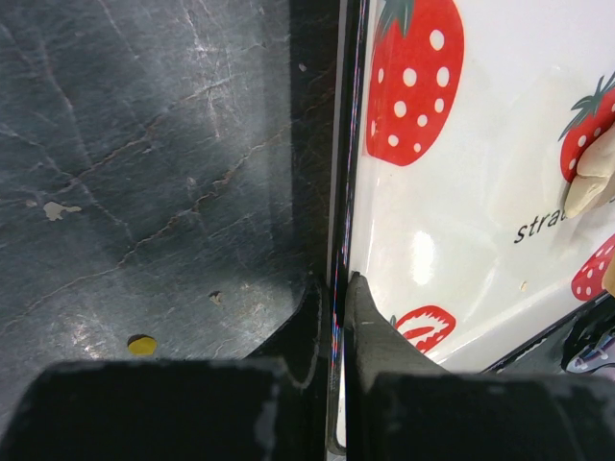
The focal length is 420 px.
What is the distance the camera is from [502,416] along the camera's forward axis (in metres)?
0.030

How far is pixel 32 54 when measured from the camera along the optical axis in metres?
0.078

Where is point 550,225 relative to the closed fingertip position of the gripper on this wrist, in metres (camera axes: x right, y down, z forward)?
(0.125, -0.022, 0.073)

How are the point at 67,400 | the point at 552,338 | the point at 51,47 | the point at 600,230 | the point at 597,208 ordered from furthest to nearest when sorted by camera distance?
the point at 552,338 → the point at 600,230 → the point at 597,208 → the point at 51,47 → the point at 67,400

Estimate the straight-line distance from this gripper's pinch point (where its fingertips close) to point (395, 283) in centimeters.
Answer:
3.6

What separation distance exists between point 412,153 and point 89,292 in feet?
0.335

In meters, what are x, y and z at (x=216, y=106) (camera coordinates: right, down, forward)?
(-0.021, -0.029, 0.099)

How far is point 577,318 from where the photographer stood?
1.182 feet

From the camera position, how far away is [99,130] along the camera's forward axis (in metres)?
0.090

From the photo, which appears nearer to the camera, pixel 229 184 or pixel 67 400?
pixel 67 400

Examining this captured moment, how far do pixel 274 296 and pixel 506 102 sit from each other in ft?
0.360

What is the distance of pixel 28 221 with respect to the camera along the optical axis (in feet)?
0.306

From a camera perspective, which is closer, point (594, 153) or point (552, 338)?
point (594, 153)

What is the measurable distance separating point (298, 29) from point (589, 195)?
18.9 cm

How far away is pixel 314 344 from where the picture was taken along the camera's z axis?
8.8cm

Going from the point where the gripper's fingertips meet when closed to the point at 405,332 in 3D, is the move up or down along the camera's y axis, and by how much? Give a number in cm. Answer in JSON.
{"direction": "down", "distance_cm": 3.1}

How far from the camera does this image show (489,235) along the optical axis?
194 millimetres

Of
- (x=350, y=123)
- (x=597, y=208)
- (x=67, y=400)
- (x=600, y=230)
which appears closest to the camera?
(x=67, y=400)

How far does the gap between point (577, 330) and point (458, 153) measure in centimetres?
33.8

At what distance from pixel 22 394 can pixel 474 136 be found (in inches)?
6.31

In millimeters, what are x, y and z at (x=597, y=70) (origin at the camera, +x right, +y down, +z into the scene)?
(123, -68, 165)

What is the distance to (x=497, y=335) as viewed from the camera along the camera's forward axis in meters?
0.274

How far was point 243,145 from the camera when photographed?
0.108m

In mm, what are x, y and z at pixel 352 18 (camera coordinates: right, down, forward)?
(11, -50, 98)

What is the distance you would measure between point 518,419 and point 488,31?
0.127 metres

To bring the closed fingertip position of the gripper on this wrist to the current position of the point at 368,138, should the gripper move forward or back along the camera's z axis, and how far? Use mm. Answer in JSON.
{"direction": "back", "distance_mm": 26}
